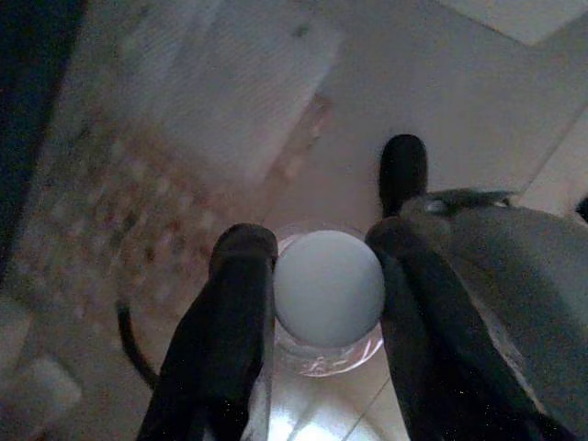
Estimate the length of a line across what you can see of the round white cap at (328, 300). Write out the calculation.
True span ≈ 2.7 cm
Opposite edges: (328, 231), (328, 346)
Span in pixels = 346 - 231 = 115 px
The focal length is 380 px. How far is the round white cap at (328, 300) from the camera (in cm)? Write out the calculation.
Depth = focal length * true span / span in pixels = 380 * 2.7 / 115 = 8.9 cm
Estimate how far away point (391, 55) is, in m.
0.552
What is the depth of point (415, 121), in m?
0.569
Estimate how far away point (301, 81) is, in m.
0.571
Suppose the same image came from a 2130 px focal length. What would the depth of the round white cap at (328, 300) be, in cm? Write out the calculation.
Depth = focal length * true span / span in pixels = 2130 * 2.7 / 115 = 50.0 cm
